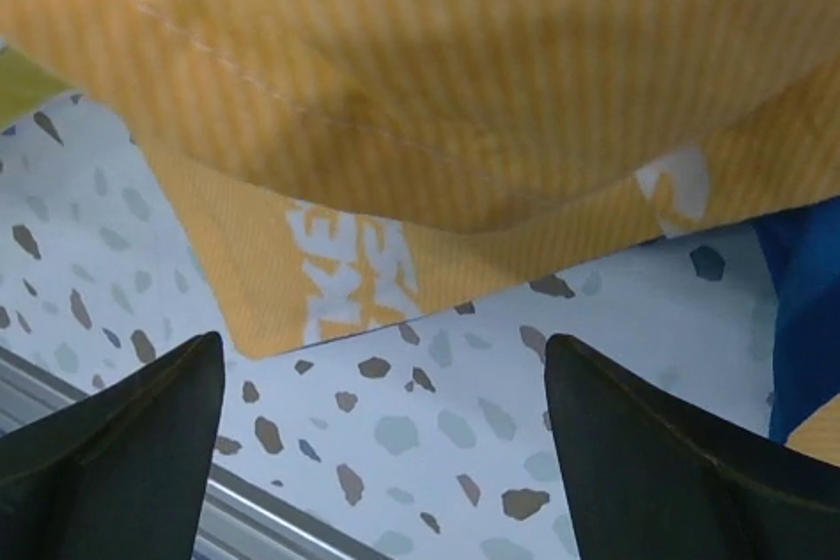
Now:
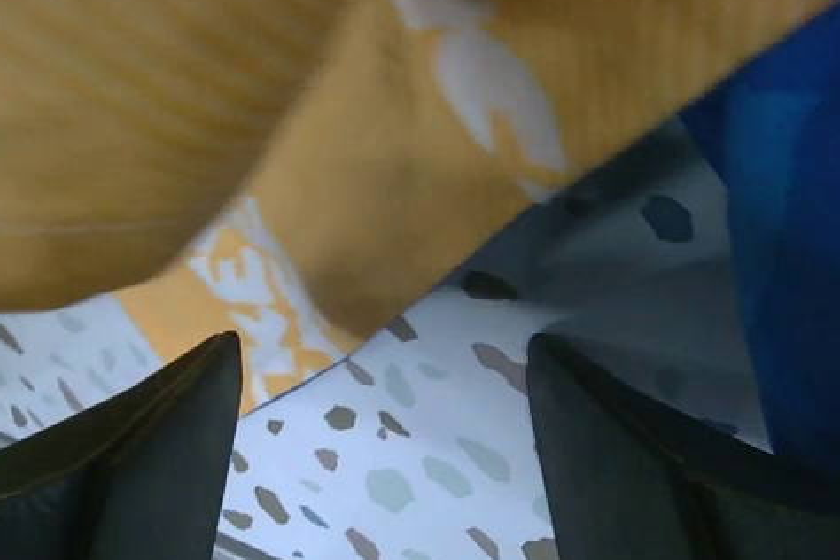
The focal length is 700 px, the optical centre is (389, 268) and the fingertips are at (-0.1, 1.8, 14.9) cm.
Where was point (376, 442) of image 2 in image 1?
[400, 392]
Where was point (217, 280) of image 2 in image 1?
[307, 233]
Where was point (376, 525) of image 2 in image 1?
[370, 464]
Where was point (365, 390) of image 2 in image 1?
[408, 348]
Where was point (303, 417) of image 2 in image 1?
[337, 362]
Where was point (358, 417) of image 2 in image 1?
[392, 369]
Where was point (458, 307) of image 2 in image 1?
[519, 295]
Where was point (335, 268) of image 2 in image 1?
[440, 247]
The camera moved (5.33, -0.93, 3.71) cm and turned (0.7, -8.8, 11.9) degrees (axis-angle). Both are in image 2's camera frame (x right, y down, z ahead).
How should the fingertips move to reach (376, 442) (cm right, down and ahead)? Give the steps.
In image 1: (400, 392)
Lens distortion: small
Corrected for the turn = (400, 392) rotated by (-0.7, 8.8, -11.9) degrees = (535, 387)
Parallax in x = 535 - 376 = 159 px
Pixels from centre = 535 - 389 = 146 px
Depth = (focal length * move right - pixels from centre * move ahead) / parallax = (700 * 5.33 - 146 * 3.71) / 159 = (3731 - 541.66) / 159 = 3189.34 / 159 = 20.1 cm
Right of the camera = (x - centre x) * depth / focal length = (376 - 389) * 20.1 / 700 = -0.4 cm
Down from the camera = (y - centre y) * depth / focal length = (442 - 268) * 20.1 / 700 = 5.0 cm
From the fingertips = (right, down, depth) - fingertips = (-0.4, 5.0, 20.1) - (-0.1, 1.8, 14.9) = (-0.3, 3.2, 5.2) cm
Between the fingers? no
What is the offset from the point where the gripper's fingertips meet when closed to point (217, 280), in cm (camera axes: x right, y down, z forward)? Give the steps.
In image 1: (307, 233)
Lens distortion: small
Corrected for the turn = (307, 233) rotated by (-0.7, 8.8, -11.9) degrees = (410, 248)
Parallax in x = 410 - 217 = 193 px
Pixels from centre = 410 - 389 = 21 px
Depth = (focal length * move right - pixels from centre * move ahead) / parallax = (700 * 5.33 - 21 * 3.71) / 193 = (3731 - 77.91) / 193 = 3653.09 / 193 = 18.9 cm
Right of the camera = (x - centre x) * depth / focal length = (217 - 389) * 18.9 / 700 = -4.6 cm
Down from the camera = (y - centre y) * depth / focal length = (280 - 268) * 18.9 / 700 = 0.3 cm
From the fingertips = (right, down, depth) - fingertips = (-4.6, 0.3, 18.9) - (-0.1, 1.8, 14.9) = (-4.5, -1.5, 4.0) cm
Between the fingers? no
